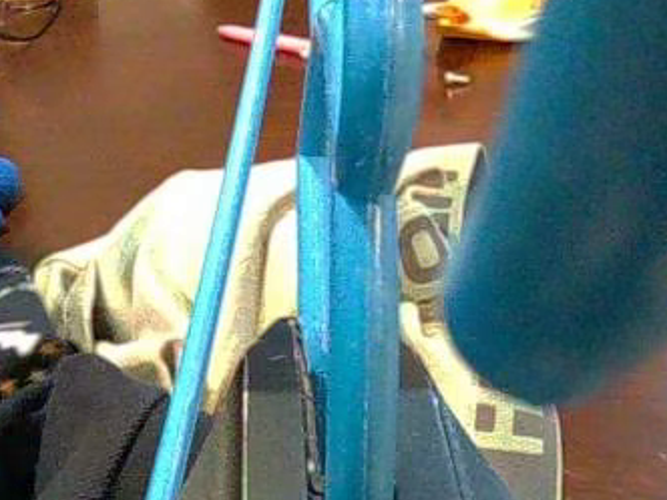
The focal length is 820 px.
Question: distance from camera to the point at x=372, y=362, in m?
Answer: 0.07 m

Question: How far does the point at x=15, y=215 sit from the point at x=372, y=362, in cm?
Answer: 36 cm

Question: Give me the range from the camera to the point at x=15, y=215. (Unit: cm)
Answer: 39 cm

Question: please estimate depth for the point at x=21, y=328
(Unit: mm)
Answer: 226 mm

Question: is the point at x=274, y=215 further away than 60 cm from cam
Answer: Nope

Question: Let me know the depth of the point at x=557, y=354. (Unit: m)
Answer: 0.07 m

